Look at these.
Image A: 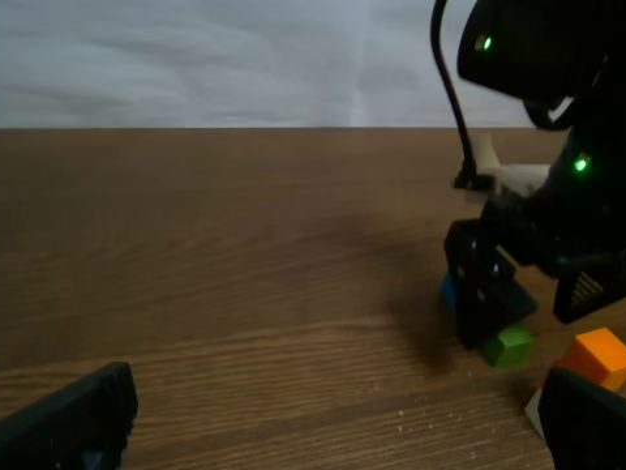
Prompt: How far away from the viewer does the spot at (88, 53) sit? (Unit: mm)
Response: 521

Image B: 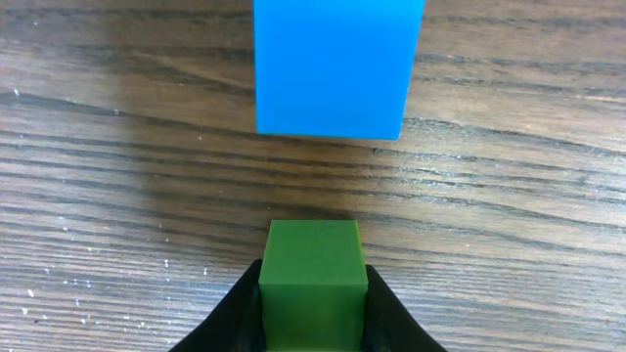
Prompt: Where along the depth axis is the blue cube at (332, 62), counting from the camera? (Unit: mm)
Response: 53

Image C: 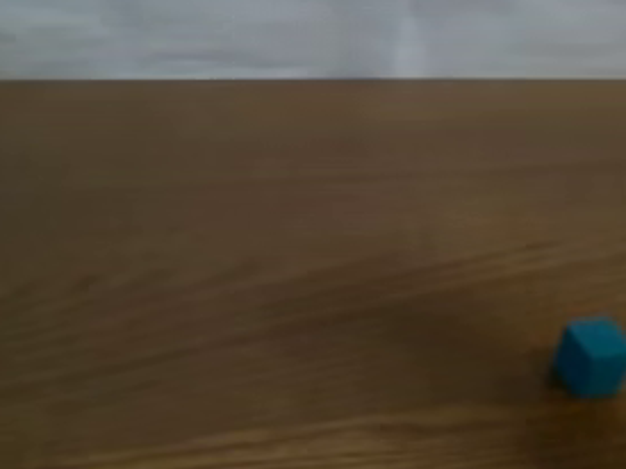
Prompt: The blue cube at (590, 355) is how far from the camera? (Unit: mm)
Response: 343

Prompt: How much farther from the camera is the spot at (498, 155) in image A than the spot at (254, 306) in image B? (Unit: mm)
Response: 564

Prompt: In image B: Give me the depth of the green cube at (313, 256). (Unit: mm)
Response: 84

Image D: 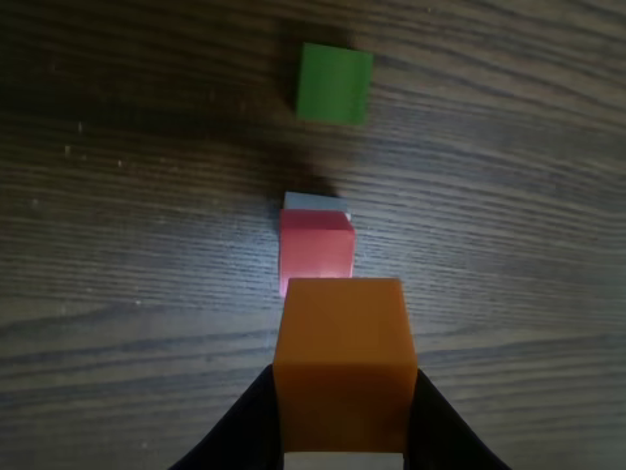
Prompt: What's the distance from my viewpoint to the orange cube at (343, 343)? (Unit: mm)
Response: 81

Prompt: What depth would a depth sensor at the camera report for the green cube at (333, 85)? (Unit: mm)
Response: 156

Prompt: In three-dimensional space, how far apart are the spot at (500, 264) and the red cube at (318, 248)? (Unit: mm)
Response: 120

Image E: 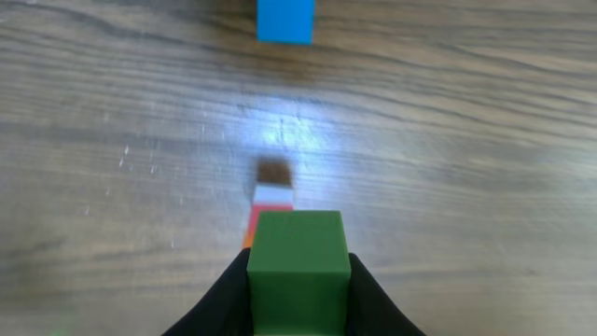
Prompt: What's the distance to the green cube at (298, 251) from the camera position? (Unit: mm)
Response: 80

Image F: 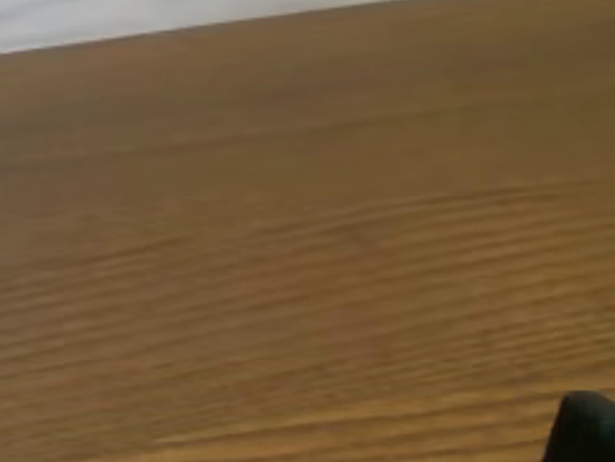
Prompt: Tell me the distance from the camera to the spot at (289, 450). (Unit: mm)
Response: 317

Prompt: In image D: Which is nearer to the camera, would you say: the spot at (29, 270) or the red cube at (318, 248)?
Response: red cube at (318, 248)

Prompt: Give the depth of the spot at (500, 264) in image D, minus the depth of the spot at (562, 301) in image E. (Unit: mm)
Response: -62

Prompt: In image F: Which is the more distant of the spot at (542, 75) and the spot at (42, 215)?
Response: spot at (542, 75)

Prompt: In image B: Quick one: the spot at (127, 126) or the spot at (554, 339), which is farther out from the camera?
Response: spot at (554, 339)

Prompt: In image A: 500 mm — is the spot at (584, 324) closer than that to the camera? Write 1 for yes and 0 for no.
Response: 1

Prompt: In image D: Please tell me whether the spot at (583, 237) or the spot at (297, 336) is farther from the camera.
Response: spot at (583, 237)

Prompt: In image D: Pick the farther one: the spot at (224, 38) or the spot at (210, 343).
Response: spot at (210, 343)

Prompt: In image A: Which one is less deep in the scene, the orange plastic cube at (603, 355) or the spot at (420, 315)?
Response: orange plastic cube at (603, 355)

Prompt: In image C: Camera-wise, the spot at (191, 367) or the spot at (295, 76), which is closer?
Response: spot at (191, 367)

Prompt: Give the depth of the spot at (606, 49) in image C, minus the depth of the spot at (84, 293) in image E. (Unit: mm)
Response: 440

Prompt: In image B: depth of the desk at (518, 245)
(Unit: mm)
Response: 104

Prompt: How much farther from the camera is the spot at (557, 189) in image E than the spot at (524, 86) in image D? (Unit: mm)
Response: 33

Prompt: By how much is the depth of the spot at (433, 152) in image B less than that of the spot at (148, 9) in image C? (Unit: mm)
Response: 502

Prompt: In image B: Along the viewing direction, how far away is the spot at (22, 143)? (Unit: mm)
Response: 90

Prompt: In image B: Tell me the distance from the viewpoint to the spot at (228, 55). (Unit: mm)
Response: 78

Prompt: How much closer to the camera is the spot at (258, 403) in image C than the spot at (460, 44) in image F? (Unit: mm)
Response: 267

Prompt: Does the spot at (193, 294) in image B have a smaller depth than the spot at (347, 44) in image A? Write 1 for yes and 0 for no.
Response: 1

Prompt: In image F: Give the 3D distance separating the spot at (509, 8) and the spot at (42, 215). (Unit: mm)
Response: 396

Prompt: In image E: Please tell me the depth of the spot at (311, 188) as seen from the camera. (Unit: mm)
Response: 218

